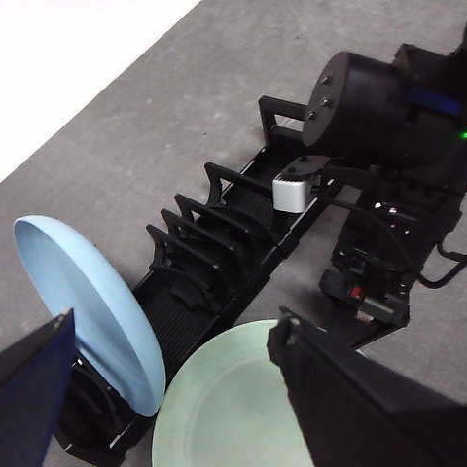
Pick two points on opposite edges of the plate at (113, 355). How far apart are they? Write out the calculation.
True span ≈ 17.8 cm
Edge pixels: (27, 216), (162, 397)
Apparent span = sqrt((162 - 27)^2 + (397 - 216)^2) = 226 px
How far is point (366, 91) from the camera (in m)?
0.25
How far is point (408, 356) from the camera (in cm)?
37.1
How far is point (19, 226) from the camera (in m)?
0.38
